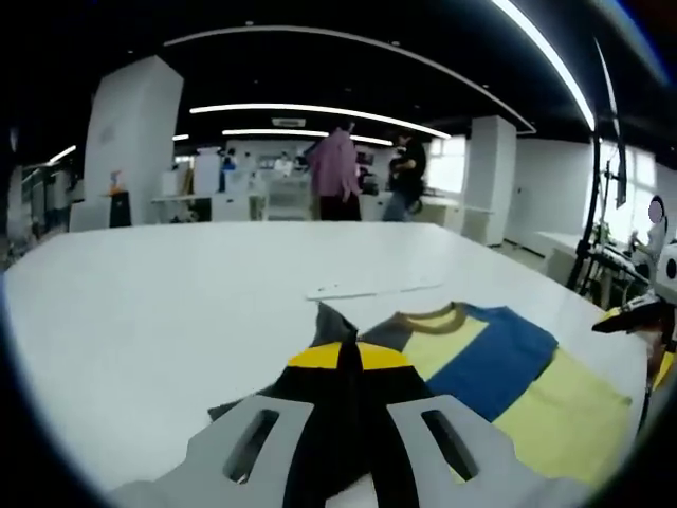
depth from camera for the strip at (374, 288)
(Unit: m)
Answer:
Estimated at 0.432 m.
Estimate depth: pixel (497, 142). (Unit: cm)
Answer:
Looks like 325.2 cm.
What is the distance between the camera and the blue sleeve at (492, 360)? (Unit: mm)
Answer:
About 230 mm from the camera.
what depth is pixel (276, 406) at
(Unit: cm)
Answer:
Somewhere near 5.5 cm.
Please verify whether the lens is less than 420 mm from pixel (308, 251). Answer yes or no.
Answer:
no
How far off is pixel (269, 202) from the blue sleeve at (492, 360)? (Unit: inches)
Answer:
Roughly 87.2 in.
